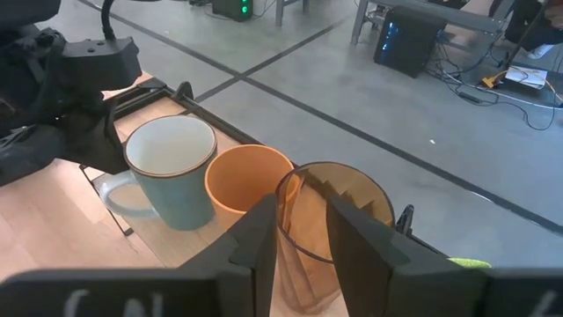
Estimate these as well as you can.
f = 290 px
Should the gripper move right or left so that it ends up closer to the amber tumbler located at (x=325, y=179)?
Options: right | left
right
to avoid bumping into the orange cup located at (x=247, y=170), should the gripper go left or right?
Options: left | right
right
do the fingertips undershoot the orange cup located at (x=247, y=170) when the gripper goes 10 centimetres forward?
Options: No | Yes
Yes
